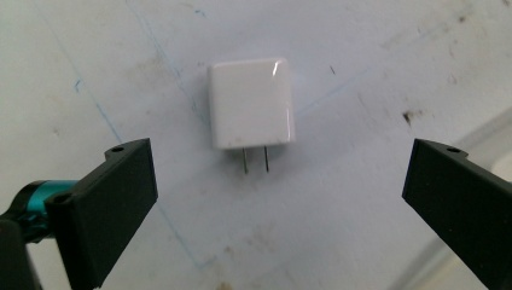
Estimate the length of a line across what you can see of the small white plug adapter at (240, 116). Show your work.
True size ~ 4.7 cm
Endpoints: (210, 120), (292, 112)
Size in pixels = sqrt((292 - 210)**2 + (120 - 112)**2) = 82 px
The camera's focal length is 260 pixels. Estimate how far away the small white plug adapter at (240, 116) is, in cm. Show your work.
Distance = focal length * true size / size in pixels = 260 * 4.7 / 82 = 14.9 cm
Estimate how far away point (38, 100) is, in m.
0.168
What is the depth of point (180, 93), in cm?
17.0
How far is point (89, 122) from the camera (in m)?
0.168
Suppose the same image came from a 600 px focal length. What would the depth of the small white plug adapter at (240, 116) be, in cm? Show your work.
Distance = focal length * true size / size in pixels = 600 * 4.7 / 82 = 34.4 cm
